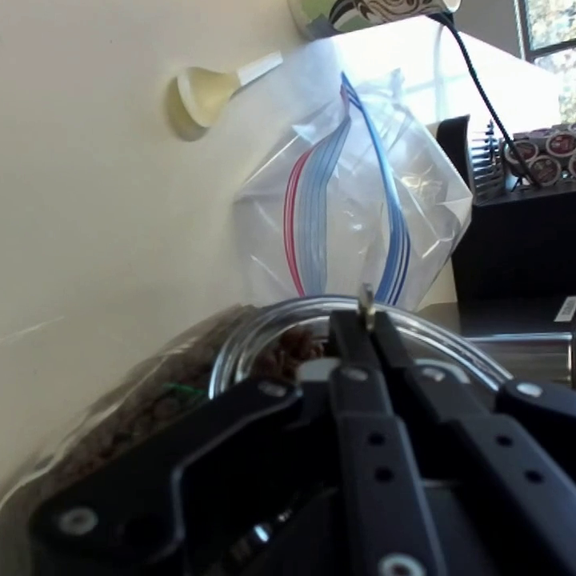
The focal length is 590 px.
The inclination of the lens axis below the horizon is 32 deg.
